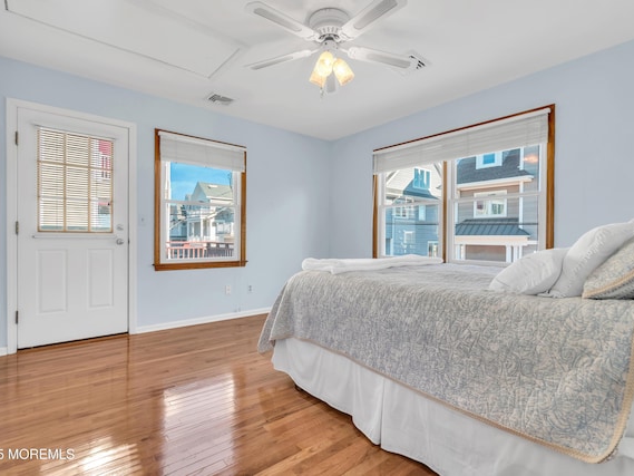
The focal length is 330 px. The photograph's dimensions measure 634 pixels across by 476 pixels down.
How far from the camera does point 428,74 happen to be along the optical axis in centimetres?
288

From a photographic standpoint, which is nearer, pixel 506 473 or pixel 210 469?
pixel 506 473

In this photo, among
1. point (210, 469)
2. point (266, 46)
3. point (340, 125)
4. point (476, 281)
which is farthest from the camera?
point (340, 125)

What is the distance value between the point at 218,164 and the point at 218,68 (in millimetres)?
1228

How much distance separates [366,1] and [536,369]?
2.13m

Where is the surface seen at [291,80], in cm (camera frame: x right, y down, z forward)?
(-24, -145, 303)

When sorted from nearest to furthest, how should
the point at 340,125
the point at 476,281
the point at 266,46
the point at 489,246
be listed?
the point at 476,281
the point at 266,46
the point at 489,246
the point at 340,125

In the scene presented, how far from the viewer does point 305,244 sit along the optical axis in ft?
15.4

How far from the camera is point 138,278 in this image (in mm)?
3358

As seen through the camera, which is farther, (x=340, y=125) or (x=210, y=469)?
(x=340, y=125)

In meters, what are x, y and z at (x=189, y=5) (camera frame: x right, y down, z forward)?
(-0.79, -1.44, 2.04)

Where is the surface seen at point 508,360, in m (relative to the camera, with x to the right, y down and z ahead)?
(0.66, 0.42, 1.13)

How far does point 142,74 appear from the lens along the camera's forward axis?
2.94 meters

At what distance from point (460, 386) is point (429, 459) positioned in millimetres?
385

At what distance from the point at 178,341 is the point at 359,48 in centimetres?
288

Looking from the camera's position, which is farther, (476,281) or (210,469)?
(476,281)

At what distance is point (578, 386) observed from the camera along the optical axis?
3.13 ft

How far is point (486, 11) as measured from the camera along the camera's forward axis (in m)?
2.08

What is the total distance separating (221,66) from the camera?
278cm

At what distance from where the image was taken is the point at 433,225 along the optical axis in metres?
3.76

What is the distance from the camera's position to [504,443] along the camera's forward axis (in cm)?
114

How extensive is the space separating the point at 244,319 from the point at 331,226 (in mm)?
1882

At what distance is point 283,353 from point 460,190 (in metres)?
2.56
